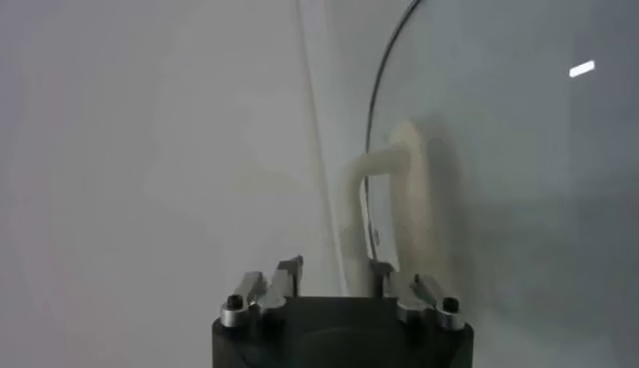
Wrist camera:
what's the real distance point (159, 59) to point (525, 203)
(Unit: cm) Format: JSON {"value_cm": 57}
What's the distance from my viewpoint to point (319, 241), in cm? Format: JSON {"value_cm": 54}
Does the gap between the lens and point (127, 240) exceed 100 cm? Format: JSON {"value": false}
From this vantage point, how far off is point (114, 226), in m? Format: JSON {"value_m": 0.50}
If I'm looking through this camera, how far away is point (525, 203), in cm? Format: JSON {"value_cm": 15}
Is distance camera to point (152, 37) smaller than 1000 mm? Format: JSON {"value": true}
